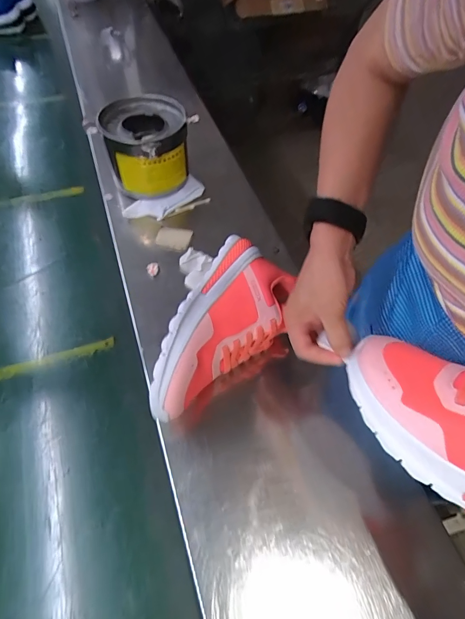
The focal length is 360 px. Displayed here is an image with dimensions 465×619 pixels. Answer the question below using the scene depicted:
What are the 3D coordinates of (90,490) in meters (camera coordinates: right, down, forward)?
(-0.163, 0.207, 0.408)

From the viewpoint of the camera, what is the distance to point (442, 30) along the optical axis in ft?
0.739

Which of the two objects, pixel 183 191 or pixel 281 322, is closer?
pixel 281 322

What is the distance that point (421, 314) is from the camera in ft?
1.153

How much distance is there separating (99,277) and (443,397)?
504 mm

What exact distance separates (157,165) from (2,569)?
1.839 ft

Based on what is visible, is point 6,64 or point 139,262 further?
point 6,64

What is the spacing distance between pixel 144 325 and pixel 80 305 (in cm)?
11.2

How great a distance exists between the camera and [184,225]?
61.1cm

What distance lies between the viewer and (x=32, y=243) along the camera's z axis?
0.602 m

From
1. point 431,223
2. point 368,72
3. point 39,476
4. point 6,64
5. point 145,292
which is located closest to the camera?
point 431,223

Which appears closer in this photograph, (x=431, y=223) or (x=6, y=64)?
(x=431, y=223)

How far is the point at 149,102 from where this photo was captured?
2.018ft

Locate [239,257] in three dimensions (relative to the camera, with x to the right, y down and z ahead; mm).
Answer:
(9, -69, 468)

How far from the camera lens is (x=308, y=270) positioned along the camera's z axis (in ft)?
1.137

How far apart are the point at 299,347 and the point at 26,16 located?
132.8 centimetres

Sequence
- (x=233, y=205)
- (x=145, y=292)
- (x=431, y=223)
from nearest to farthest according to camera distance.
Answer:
(x=431, y=223)
(x=145, y=292)
(x=233, y=205)

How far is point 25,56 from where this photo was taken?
1036 mm

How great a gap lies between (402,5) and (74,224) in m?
0.561

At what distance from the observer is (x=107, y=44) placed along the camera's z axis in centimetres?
108.8

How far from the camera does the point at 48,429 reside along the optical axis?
1.448ft

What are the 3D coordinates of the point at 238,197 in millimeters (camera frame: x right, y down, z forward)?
(11, -201, 637)

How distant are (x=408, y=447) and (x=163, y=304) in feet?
1.175
